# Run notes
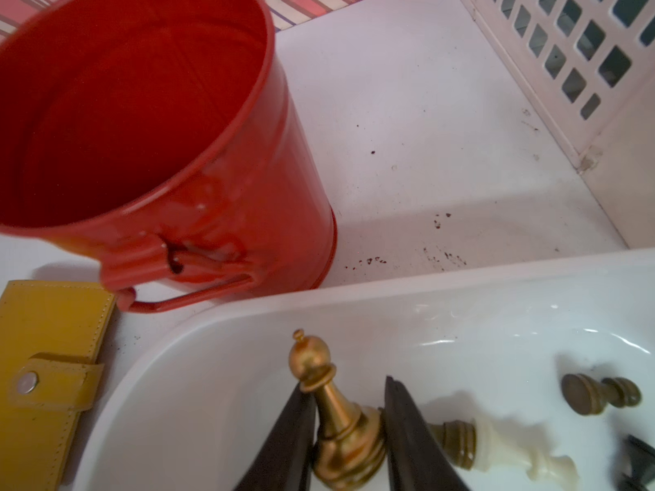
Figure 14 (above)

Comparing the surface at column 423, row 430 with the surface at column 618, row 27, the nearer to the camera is the surface at column 423, row 430.
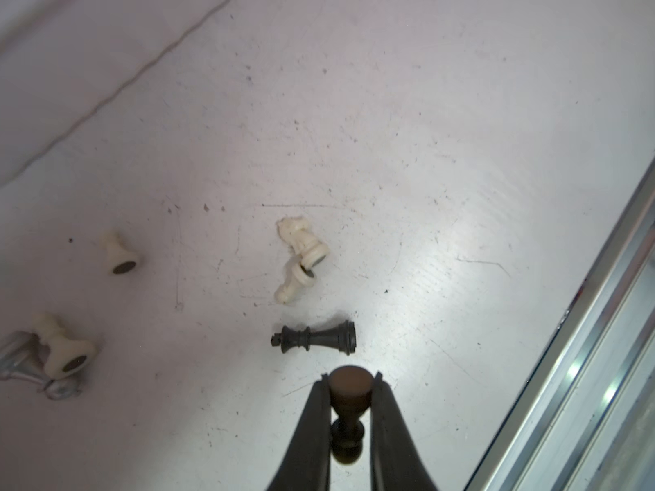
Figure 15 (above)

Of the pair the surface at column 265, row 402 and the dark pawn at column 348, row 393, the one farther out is the surface at column 265, row 402.
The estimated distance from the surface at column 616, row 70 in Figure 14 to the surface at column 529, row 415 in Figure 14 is 17.4cm.
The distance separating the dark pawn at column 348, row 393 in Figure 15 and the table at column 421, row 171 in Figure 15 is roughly 12.8cm.
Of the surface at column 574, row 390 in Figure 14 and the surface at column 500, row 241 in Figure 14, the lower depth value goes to the surface at column 574, row 390 in Figure 14.
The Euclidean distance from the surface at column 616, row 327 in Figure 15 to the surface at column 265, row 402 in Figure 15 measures 22.5cm.
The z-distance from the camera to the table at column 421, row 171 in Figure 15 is 16.3cm.
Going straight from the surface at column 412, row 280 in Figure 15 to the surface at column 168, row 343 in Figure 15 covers 14.6cm.
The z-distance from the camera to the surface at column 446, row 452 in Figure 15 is 16.5cm.
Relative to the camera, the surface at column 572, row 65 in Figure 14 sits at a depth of 15.4cm.
